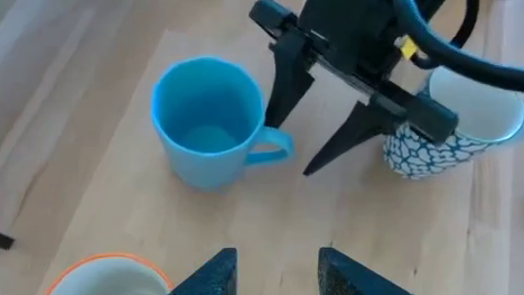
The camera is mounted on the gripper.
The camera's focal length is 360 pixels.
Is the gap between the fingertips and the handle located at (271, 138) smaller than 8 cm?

no

